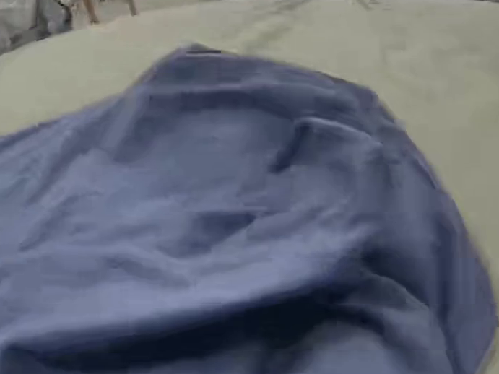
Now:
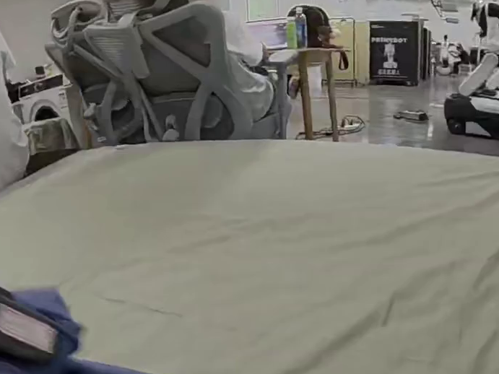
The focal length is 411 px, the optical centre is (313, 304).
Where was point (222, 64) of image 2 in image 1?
out of view
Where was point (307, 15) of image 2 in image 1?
out of view
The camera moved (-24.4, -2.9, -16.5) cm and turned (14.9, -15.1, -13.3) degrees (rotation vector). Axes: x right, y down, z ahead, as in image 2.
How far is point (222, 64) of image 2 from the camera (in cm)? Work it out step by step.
In image 1: out of view, so can't triangulate
Depth ≈ 112.2 cm
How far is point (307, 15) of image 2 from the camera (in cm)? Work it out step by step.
In image 1: out of view, so can't triangulate
Depth ≈ 180.0 cm
